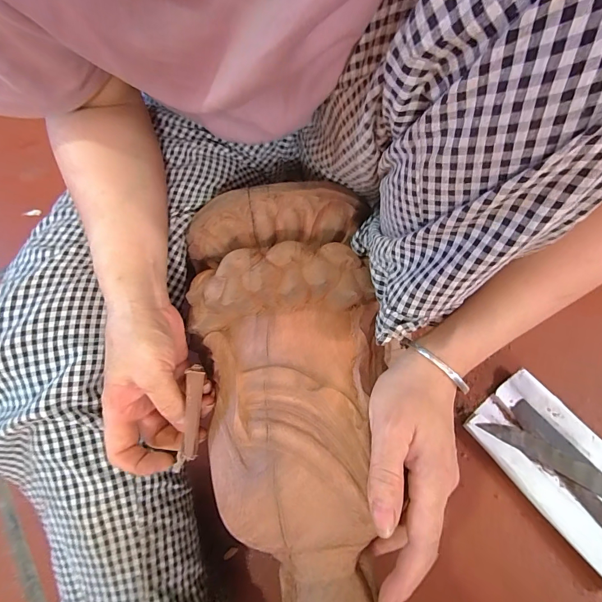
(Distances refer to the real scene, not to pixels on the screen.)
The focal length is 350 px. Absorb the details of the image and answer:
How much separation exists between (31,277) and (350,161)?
0.903ft

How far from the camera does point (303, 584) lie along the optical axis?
0.693 ft

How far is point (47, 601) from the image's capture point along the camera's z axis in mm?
373

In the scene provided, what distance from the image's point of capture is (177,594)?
296 millimetres

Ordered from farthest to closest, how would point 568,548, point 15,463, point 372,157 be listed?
1. point 568,548
2. point 15,463
3. point 372,157

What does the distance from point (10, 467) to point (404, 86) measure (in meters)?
0.405

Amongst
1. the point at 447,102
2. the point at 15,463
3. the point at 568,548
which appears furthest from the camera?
the point at 568,548

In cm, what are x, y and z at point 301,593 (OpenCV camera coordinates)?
(0.0, 17.8, 21.1)

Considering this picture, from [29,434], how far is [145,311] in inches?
5.78

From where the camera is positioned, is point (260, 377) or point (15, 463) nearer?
point (260, 377)

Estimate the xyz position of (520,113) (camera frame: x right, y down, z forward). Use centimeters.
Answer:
(8.1, -7.0, 12.9)

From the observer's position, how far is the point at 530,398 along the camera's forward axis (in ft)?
1.438

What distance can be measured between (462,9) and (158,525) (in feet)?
1.280

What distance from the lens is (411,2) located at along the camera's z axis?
14.8cm

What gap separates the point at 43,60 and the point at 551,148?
29.6cm

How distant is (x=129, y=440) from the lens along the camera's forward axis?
26.2 cm

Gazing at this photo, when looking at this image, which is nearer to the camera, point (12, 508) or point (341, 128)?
point (341, 128)

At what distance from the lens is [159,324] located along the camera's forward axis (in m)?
0.264

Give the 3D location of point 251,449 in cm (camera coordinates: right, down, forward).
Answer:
(-3.5, 10.3, 24.2)

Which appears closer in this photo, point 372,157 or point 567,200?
point 567,200

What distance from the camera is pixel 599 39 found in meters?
0.105

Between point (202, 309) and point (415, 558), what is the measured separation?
0.226 m

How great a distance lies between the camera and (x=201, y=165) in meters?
0.359
